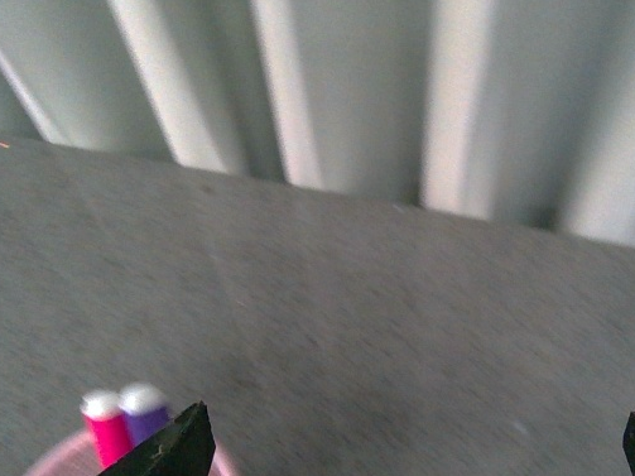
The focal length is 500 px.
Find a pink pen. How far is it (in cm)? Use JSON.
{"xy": [102, 413], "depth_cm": 18.4}
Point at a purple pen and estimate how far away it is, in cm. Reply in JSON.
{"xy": [144, 407], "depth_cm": 18.5}
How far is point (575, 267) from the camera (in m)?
0.385
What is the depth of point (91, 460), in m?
0.202
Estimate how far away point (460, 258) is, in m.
0.394
